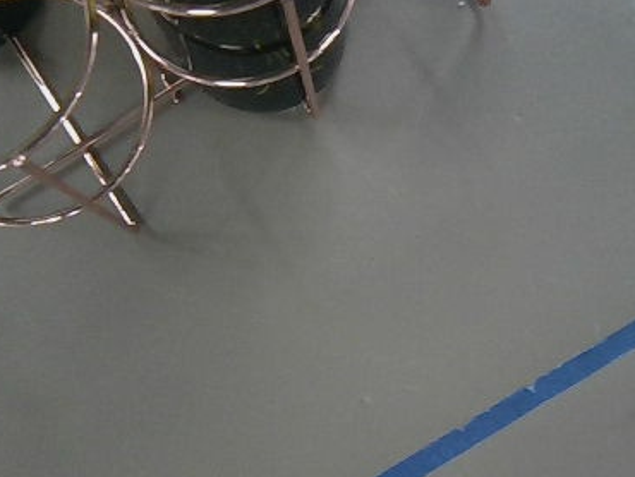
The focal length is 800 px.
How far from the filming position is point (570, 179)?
332 millimetres

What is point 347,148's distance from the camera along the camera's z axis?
0.340 metres

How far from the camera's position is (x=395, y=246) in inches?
13.05

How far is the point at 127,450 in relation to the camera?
1.062 ft

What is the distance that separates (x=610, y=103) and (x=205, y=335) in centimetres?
19.7

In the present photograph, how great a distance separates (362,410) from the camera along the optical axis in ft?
1.053

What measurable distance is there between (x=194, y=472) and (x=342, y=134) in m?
0.151

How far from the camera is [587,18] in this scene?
0.343m

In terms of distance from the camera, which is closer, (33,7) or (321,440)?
(321,440)

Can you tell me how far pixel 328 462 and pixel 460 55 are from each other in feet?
0.591

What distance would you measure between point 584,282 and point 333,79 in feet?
0.448

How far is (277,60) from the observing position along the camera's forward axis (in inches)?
11.70

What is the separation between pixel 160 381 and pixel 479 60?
0.190 m

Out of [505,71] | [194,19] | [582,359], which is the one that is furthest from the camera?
[505,71]

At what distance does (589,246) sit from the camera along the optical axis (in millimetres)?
327

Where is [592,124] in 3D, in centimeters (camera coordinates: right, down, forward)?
(11.8, -4.9, 33.5)

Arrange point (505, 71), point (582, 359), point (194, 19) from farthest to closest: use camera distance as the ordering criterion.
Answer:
point (505, 71), point (582, 359), point (194, 19)

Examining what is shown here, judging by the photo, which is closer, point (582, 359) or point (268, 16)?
point (268, 16)

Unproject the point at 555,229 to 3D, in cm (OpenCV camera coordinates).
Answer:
(10.0, -0.4, 32.9)

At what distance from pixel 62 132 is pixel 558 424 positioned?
0.783 ft

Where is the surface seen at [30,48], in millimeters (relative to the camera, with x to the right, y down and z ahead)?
(-122, -80, 354)

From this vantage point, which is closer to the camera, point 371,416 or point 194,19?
point 194,19

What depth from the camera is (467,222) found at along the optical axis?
0.331 meters
